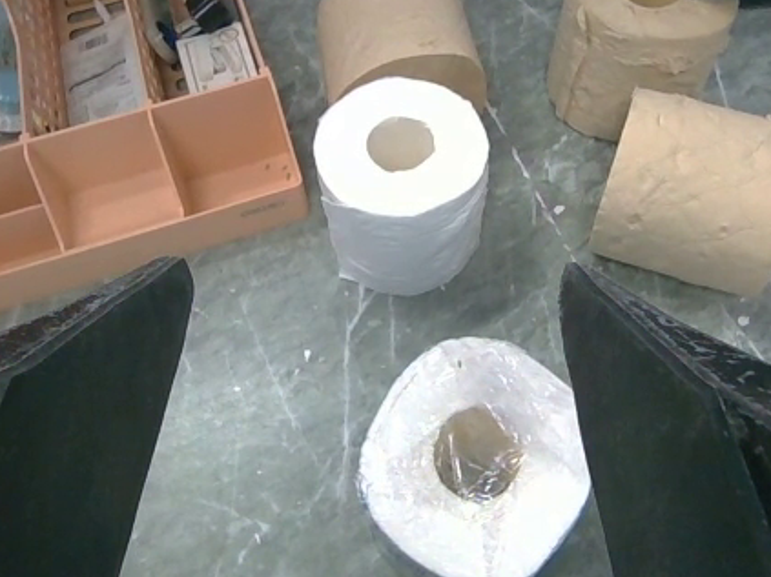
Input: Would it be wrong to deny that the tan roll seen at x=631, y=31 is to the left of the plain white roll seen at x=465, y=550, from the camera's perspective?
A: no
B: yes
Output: A: no
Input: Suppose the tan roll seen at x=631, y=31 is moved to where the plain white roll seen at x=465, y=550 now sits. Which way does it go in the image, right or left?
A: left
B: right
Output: A: left
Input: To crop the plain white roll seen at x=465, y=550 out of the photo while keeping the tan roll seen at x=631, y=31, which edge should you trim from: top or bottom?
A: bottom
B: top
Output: A: bottom
